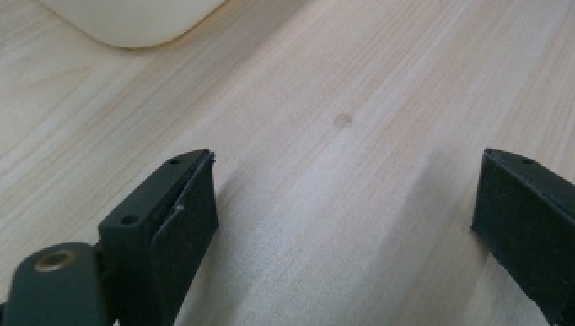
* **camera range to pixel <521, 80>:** 12.4 cm
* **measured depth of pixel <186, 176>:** 7.8 cm
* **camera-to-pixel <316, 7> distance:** 14.4 cm
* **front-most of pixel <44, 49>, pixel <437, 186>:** pixel <437, 186>
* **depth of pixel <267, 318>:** 9.4 cm
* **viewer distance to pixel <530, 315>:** 9.1 cm
